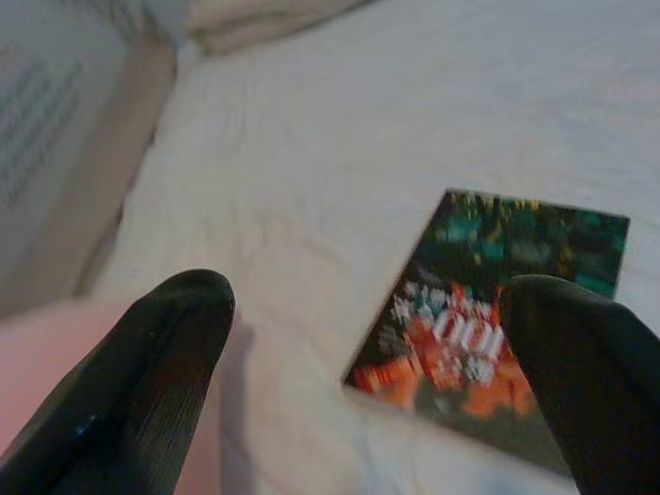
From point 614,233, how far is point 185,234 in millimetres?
422

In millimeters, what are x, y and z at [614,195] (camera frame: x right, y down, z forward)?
(232, -42, 354)

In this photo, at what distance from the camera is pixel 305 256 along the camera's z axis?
41.8cm

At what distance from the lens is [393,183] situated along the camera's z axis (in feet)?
1.491

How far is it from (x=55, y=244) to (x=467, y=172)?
463 millimetres

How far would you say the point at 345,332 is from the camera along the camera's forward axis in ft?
1.112

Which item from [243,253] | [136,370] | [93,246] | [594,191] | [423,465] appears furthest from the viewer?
[93,246]

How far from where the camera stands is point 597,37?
53.2 cm

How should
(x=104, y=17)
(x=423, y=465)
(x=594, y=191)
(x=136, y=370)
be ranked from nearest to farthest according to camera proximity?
1. (x=136, y=370)
2. (x=423, y=465)
3. (x=594, y=191)
4. (x=104, y=17)

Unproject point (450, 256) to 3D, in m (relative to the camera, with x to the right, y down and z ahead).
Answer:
(0.096, 0.007, 0.353)

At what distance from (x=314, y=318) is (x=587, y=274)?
0.203 meters

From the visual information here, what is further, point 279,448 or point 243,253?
point 243,253

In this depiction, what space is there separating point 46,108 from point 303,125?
13.53 inches

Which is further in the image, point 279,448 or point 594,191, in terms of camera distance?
point 594,191

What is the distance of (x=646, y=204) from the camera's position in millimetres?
339

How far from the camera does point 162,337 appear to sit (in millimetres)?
69

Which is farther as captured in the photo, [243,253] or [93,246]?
[93,246]

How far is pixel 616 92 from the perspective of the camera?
1.468ft

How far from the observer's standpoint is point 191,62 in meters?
0.956

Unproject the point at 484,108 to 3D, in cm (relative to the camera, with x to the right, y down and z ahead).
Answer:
(17.6, -15.7, 49.8)

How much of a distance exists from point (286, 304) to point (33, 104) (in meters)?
0.458

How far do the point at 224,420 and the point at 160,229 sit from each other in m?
0.293

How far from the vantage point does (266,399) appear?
32.1 centimetres
